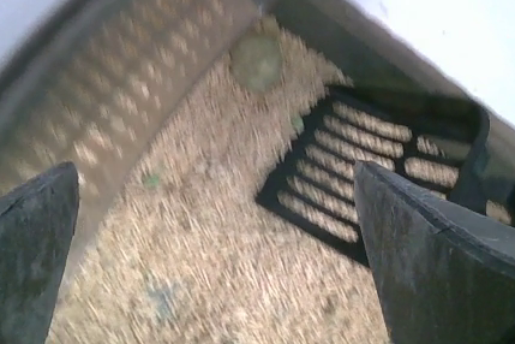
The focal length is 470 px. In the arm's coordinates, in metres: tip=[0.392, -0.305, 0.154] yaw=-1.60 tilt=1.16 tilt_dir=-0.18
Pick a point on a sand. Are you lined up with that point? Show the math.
Sand: at (201, 298)
Spot straight below the gripper: (146, 205)
Gap right in the image ≈ 0.034 m
Gap up in the image ≈ -0.052 m
Image right, in the arm's axes = (cos(yaw), sin(yaw)) = (cos(-1.60), sin(-1.60)) = (-0.029, -1.000)
Image up, in the arm's axes = (-sin(yaw), cos(yaw)) = (1.000, -0.029)
Move = gap right * image right + gap up * image up = 0.034 * (-0.029, -1.000) + (-0.052) * (1.000, -0.029) = (-0.053, -0.032) m
New position = tip + move = (0.392, -0.305) + (-0.053, -0.032) = (0.339, -0.337) m
Length of the move = sqrt((-0.053)^2 + (-0.032)^2) = 0.062 m
Lined up (within 0.02 m)? 0.062 >= 0.02, so no
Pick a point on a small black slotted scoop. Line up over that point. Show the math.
Small black slotted scoop: at (425, 136)
Spot straight below the gripper: (146, 205)
Gap right in the image ≈ 0.142 m
Gap up in the image ≈ 0.035 m
Image right, in the arm's axes = (cos(yaw), sin(yaw)) = (cos(-1.60), sin(-1.60)) = (-0.029, -1.000)
Image up, in the arm's axes = (-sin(yaw), cos(yaw)) = (1.000, -0.029)
Move = gap right * image right + gap up * image up = 0.142 * (-0.029, -1.000) + 0.035 * (1.000, -0.029) = (0.031, -0.143) m
New position = tip + move = (0.392, -0.305) + (0.031, -0.143) = (0.423, -0.448) m
Length of the move = sqrt(0.031^2 + (-0.143)^2) = 0.146 m
Lined up already (within 0.02 m)? 0.146 >= 0.02, so no
